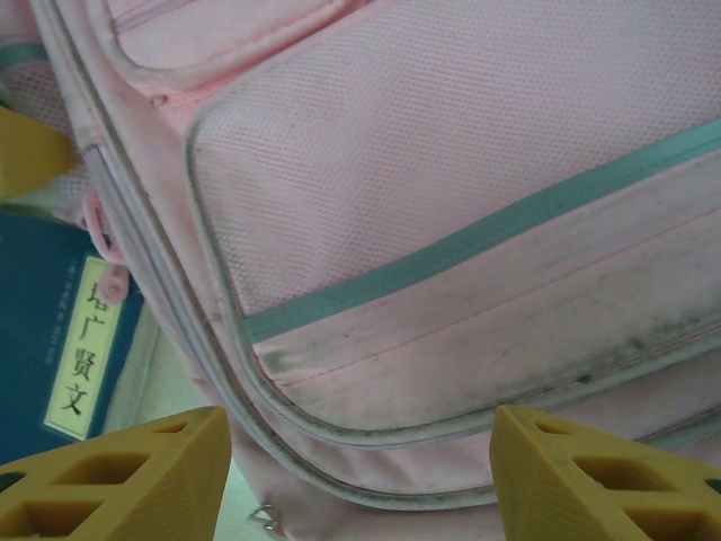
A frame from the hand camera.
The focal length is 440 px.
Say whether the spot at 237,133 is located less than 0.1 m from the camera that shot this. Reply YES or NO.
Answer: NO
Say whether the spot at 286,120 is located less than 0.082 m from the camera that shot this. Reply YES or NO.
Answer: NO
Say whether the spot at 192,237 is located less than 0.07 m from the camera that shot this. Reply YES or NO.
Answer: NO
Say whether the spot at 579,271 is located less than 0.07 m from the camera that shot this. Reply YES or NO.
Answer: NO
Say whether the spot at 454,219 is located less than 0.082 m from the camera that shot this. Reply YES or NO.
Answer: NO
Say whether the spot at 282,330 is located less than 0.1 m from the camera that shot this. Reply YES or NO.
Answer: NO
